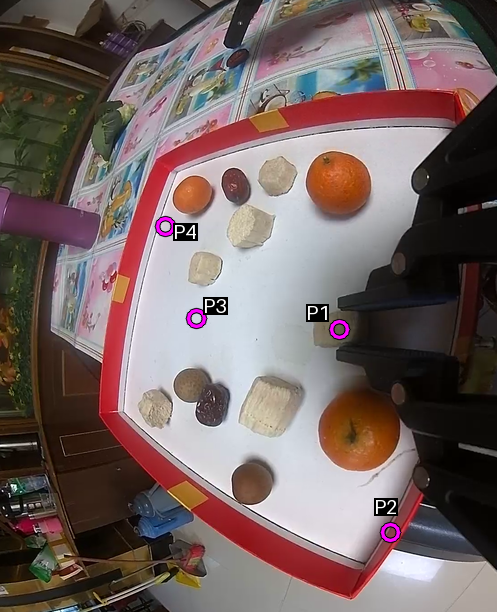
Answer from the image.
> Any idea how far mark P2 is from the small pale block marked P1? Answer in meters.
0.099 m
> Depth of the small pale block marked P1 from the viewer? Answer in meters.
0.112 m
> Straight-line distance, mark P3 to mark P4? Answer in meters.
0.108 m
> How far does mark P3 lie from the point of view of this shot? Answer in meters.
0.194 m
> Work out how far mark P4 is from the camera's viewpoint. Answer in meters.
0.247 m
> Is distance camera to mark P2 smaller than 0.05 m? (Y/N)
N
